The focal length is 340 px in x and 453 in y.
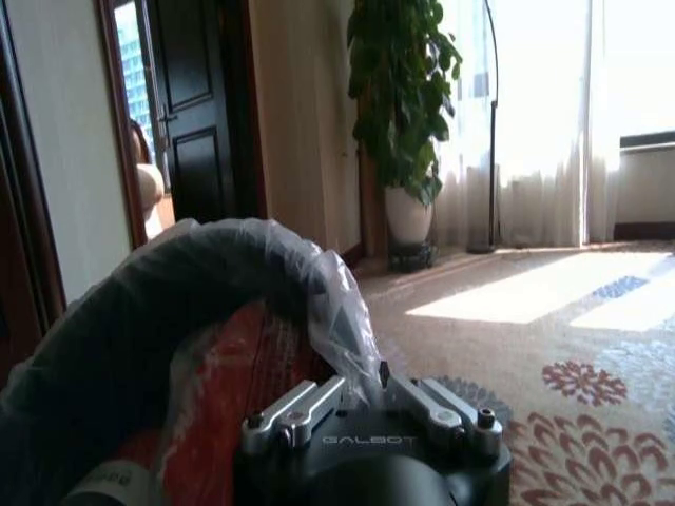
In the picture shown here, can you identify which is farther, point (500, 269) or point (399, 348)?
point (500, 269)

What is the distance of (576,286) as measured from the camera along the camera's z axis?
1.744 m

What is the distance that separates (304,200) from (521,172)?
1.612m

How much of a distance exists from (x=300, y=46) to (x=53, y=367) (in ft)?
7.057

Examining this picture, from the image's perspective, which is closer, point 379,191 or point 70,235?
point 70,235

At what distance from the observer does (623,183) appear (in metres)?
2.343

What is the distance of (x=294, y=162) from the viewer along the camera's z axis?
2.226 metres

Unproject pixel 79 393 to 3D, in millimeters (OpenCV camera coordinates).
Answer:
(-147, 57, 192)

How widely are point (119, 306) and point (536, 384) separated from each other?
3.869 ft

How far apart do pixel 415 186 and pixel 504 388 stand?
122.5 centimetres

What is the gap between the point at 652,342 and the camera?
3.987 ft

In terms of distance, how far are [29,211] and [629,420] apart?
4.836ft

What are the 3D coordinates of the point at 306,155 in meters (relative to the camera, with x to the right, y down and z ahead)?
(-0.215, -0.496, 2.185)

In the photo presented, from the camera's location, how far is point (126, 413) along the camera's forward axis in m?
0.209

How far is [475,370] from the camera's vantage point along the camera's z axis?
1.174 m

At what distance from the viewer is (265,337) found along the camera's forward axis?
209 mm

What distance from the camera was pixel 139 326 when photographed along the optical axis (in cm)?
21.1

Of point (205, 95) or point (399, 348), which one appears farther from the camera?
point (205, 95)

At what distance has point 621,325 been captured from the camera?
1.339 meters

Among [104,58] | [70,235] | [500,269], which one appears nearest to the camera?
[70,235]

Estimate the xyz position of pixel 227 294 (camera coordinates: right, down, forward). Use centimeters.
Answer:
(-7.4, 1.7, 22.6)

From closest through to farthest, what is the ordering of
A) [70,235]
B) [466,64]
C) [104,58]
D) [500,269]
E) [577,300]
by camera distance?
1. [70,235]
2. [104,58]
3. [577,300]
4. [500,269]
5. [466,64]

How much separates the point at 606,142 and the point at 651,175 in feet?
1.095
